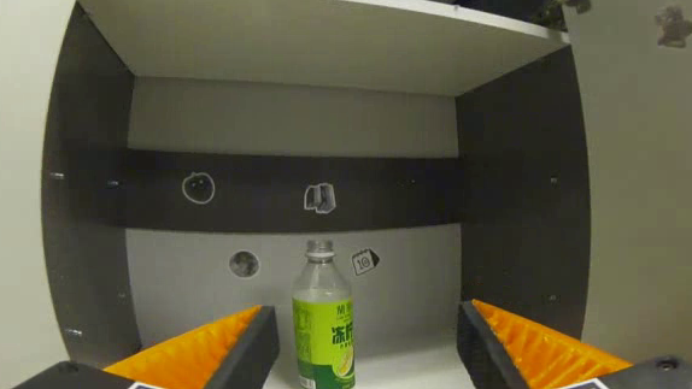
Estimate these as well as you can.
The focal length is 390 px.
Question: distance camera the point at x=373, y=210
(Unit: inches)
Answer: 21.8 inches

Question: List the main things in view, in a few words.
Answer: Bottle, open cabinet, stickers, orange gripper fingers

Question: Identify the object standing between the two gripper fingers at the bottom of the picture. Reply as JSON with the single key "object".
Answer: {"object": "clear plastic bottle with a green label"}

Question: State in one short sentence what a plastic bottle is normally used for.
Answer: It is normally used for holding liquids such as drinks.

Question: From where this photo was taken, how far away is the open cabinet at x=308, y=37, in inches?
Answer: 14.3 inches

